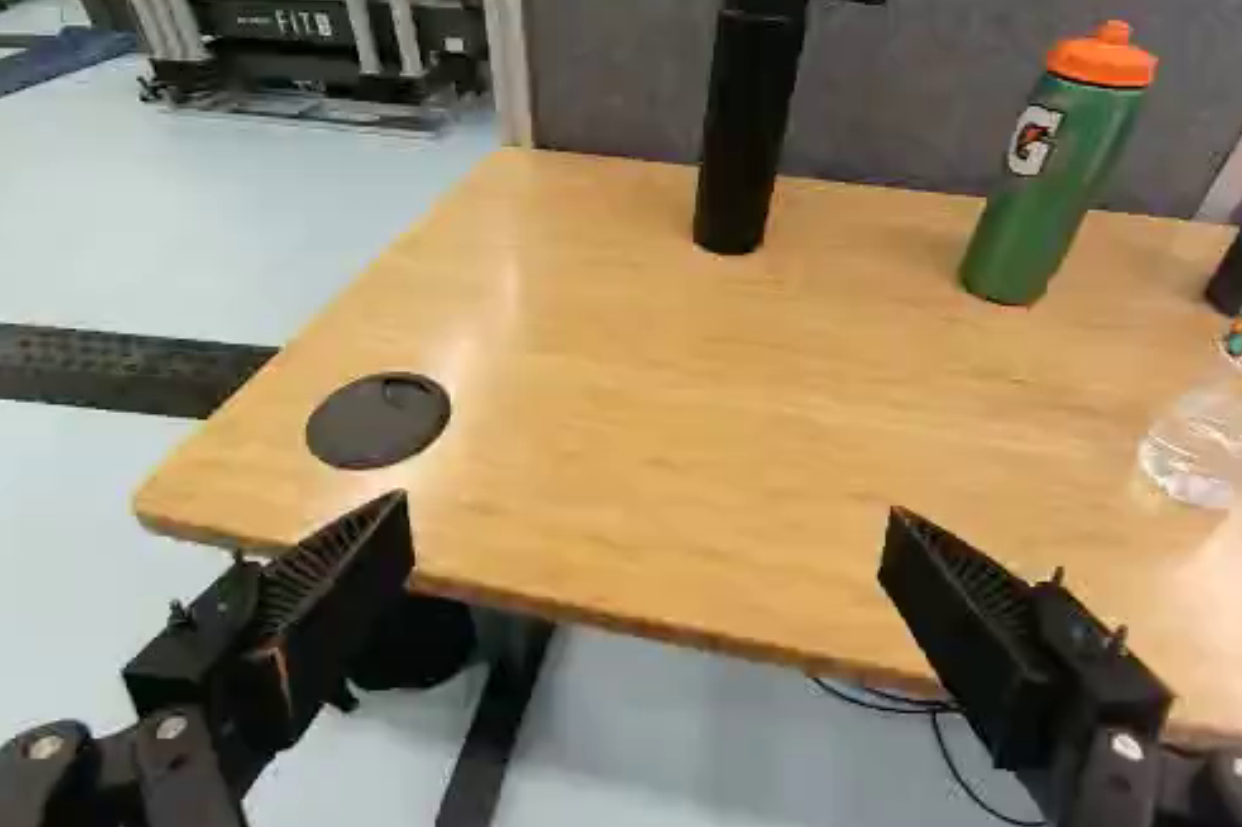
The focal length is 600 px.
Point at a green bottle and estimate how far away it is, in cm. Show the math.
Position in the image: (1081, 112)
Edge pixels: (1012, 143), (1103, 181)
Apparent size = √((1103 − 1012)² + (181 − 143)²) = 99 px
Actual size ≈ 7.4 cm
Distance from the camera = focal length × actual size / apparent size = 600 × 7.4 / 99 = 44.8 cm
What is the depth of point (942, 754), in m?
0.938
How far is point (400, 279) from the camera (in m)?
0.580
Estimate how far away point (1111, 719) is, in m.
0.103
